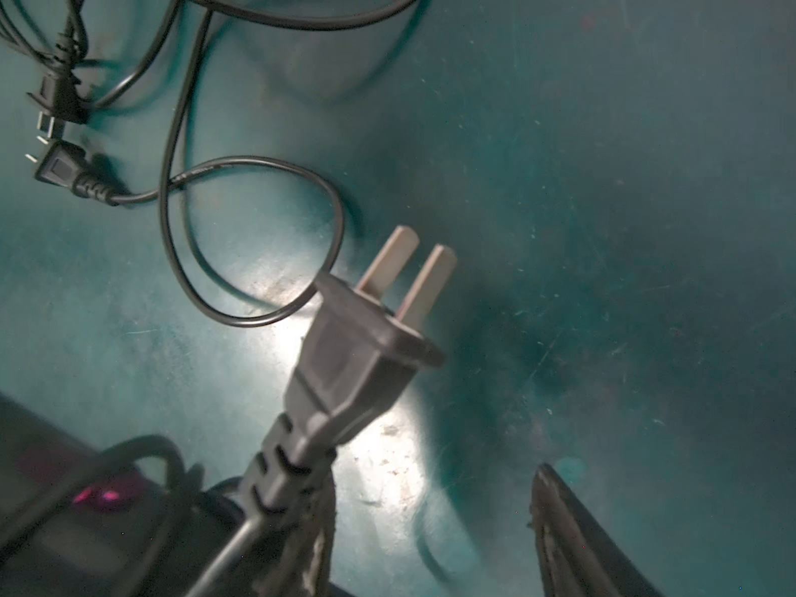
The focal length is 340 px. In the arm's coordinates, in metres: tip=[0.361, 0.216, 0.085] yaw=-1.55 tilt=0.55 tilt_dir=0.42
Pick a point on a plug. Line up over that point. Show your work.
Plug: at (66, 170)
Going straight down, the gripper lands at: (464, 411)
Gap right in the picture ≈ -0.252 m
Gap up in the picture ≈ 0.127 m
Picture right, in the arm's axes = (cos(yaw), sin(yaw)) = (cos(-1.55), sin(-1.55)) = (0.021, -1.000)
Picture up, in the arm's axes = (-sin(yaw), cos(yaw)) = (1.000, 0.021)
Move = gap right × picture right + gap up × picture up = -0.252 × (0.021, -1.000) + 0.127 × (1.000, 0.021) = (0.122, 0.255) m
Goal = tip + move = (0.361, 0.216) + (0.122, 0.255) = (0.483, 0.471) m
Length of the move = √(0.122² + 0.255²) = 0.283 m
Lined up before the move (within 0.02 m)? 0.283 ≥ 0.02, so no
